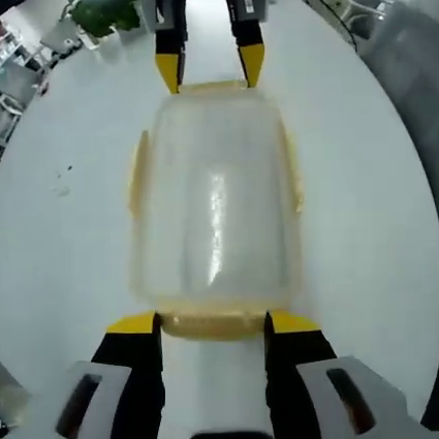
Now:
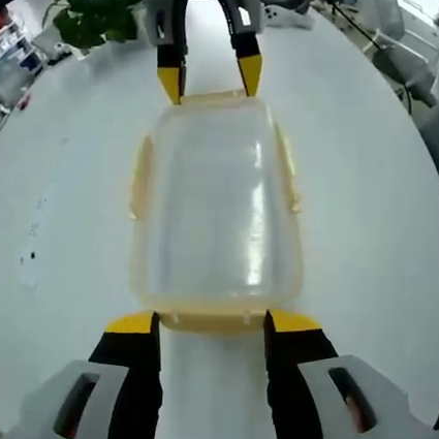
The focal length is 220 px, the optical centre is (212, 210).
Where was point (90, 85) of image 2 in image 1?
[107, 63]
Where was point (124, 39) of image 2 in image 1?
[129, 28]
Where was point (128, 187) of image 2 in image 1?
[145, 107]
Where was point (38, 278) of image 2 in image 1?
[74, 180]
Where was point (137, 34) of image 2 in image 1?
[140, 22]
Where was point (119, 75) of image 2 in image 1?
[130, 53]
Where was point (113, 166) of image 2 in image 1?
[133, 100]
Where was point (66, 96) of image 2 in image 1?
[87, 74]
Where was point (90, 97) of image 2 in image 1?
[109, 70]
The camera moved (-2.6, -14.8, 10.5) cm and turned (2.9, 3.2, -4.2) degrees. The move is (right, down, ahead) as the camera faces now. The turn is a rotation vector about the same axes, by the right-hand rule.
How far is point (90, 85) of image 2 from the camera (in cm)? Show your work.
In image 1: (107, 63)
Lens distortion: too large to triangulate
Depth ~ 39.7 cm
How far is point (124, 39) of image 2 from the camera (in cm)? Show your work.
In image 1: (129, 28)
Lens distortion: too large to triangulate
Depth ~ 39.6 cm
